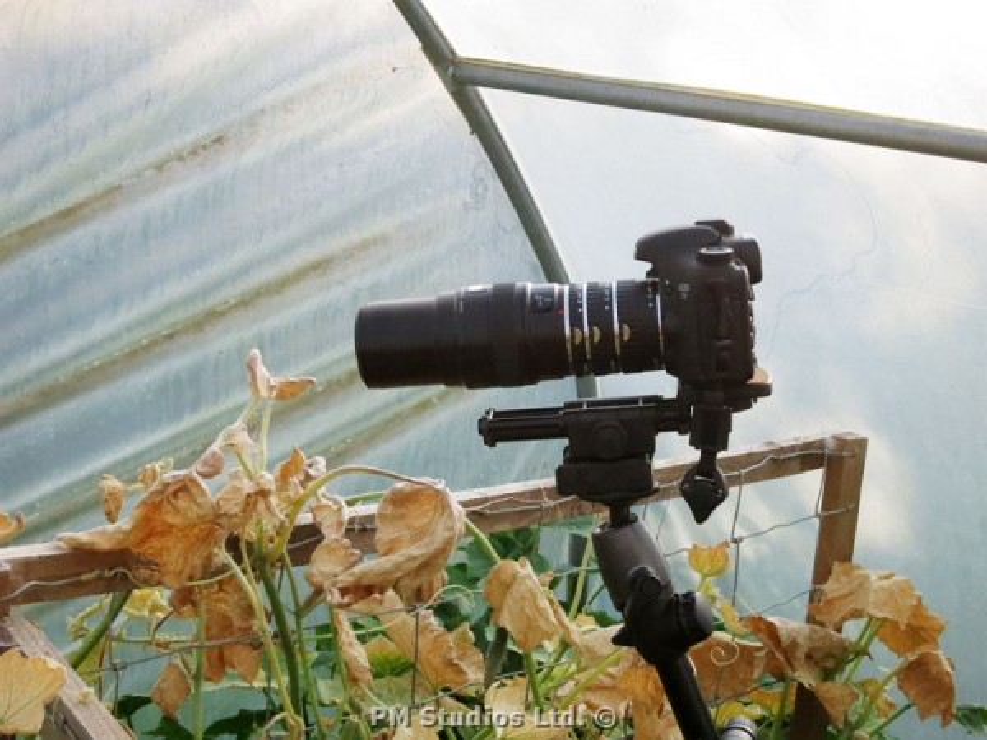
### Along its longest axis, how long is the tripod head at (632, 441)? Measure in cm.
21 cm

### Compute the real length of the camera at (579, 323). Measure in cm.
29 cm

